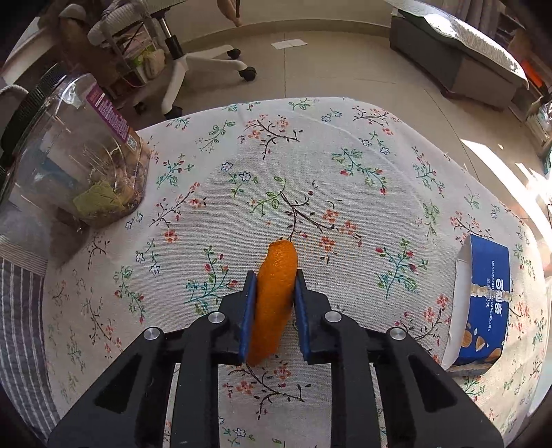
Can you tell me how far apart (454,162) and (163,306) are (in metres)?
0.325

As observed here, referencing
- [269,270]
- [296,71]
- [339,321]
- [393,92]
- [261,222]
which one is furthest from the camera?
[296,71]

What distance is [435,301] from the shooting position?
11.0 cm

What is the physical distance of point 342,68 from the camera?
66.1 centimetres

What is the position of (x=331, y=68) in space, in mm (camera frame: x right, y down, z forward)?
(223, -630, 665)

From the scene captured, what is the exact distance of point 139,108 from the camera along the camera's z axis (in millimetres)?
708

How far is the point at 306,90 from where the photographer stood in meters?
0.612

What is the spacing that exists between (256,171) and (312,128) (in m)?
0.067

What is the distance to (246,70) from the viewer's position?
641 mm

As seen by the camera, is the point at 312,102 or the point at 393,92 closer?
the point at 312,102

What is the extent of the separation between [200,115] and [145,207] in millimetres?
122

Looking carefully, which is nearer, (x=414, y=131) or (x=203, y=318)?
(x=203, y=318)

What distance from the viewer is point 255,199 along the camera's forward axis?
15.8 cm

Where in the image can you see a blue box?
(483, 300)

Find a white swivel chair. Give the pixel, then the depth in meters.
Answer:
[183,65], 0.616 meters

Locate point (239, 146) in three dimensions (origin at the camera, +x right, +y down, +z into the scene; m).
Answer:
(-0.033, -0.071, 0.180)

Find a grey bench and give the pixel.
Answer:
[459, 59]

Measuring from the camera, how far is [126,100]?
86.5 centimetres

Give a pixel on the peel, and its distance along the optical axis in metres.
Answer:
(276, 296), 0.106 metres

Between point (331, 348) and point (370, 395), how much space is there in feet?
0.087

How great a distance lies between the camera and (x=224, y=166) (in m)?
0.173
